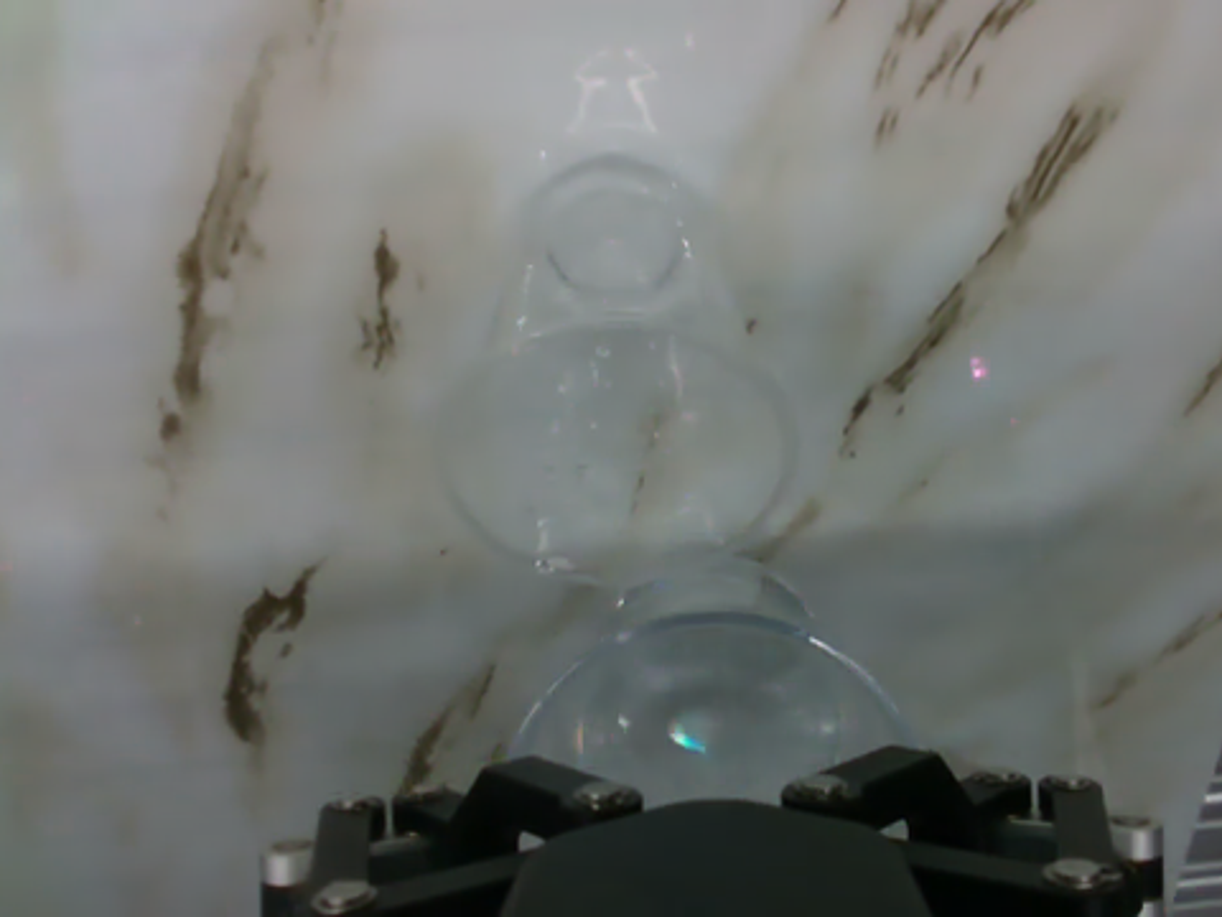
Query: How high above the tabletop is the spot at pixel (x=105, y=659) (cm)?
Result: ~0.0 cm
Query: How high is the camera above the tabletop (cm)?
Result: ~27.2 cm
